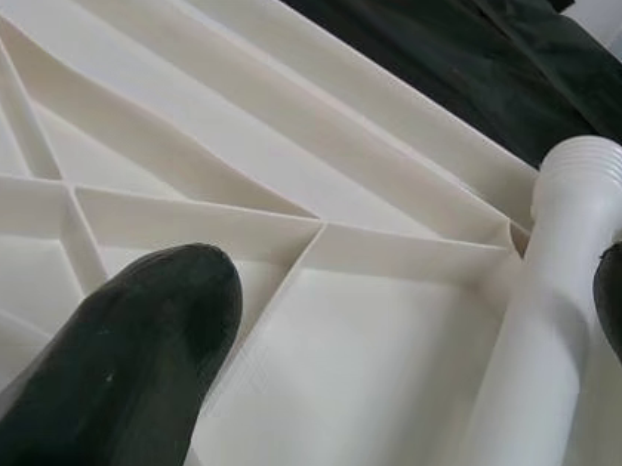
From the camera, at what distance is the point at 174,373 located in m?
0.076

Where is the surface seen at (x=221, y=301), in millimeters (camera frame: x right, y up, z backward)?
(-14, -11, -94)

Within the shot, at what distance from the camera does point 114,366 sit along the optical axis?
6.6 cm

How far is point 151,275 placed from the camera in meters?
0.084

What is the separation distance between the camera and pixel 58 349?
6.9 centimetres

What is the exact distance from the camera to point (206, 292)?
8.8 cm

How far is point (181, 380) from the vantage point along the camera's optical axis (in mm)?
79

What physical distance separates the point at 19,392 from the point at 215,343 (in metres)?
0.033

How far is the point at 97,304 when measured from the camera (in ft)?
0.253

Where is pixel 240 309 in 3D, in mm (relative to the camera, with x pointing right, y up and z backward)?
(-12, -13, -105)

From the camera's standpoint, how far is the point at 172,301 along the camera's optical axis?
0.079m

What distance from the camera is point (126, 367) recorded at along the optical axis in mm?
66

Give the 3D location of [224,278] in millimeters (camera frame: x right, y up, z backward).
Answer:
(-14, -7, -96)
